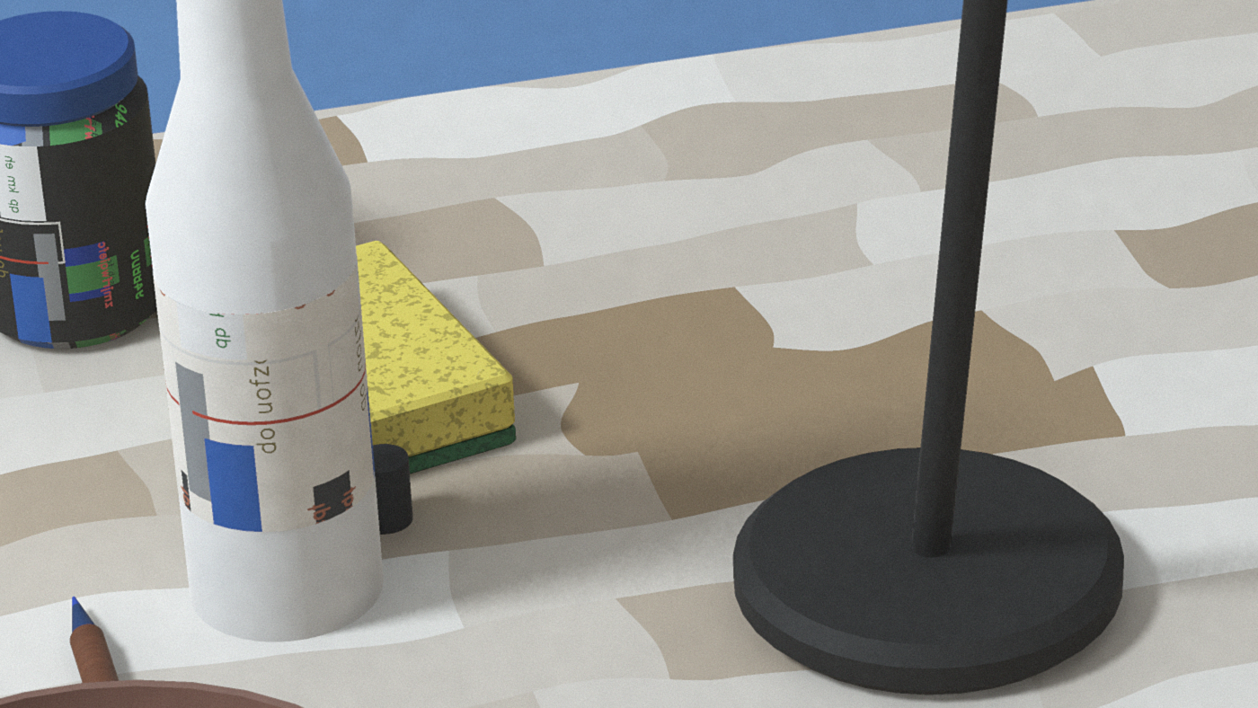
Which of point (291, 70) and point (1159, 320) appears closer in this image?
point (291, 70)

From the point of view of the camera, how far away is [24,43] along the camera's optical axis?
131.1cm

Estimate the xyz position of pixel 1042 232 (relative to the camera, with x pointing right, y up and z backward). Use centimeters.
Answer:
(14.8, 4.3, -138.2)

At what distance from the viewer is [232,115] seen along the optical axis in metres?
1.101

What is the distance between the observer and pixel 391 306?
1.299 m

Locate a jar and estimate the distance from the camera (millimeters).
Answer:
(73, 181), 1298 millimeters

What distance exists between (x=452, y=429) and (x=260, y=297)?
15.3 cm

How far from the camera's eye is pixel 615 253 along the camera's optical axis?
1.380 metres

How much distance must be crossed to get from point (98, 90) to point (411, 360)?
14.1 cm

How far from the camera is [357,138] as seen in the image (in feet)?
4.803

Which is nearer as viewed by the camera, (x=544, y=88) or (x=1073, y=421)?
(x=1073, y=421)

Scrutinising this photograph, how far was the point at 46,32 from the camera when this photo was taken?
1.318m

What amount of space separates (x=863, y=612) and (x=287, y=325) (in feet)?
0.625

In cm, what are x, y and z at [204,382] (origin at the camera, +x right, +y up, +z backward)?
(-12.4, -0.8, -113.6)

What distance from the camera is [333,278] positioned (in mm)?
1128

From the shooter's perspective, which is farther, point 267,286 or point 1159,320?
point 1159,320

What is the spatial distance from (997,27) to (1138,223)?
0.355 meters

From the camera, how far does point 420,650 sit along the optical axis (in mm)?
1171
